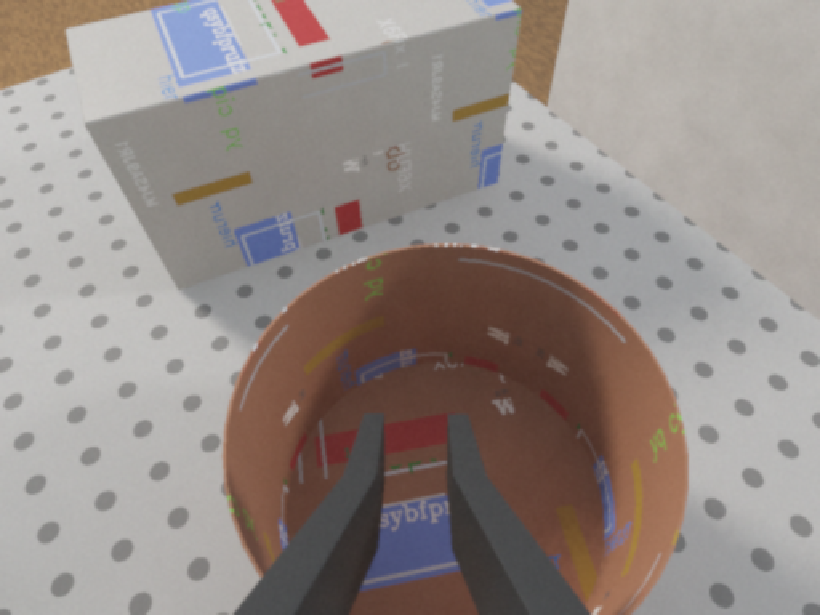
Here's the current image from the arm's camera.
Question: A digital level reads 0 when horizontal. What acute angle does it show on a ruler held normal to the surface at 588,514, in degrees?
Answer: Roughly 90°.

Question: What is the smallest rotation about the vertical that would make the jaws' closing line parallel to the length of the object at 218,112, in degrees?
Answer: Roughly 25°.

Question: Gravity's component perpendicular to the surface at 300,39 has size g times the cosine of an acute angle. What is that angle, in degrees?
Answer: Roughly 0°.

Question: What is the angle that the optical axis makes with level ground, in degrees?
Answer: Roughly 55°.

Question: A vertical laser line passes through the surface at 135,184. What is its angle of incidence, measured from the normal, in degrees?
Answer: Roughly 90°.

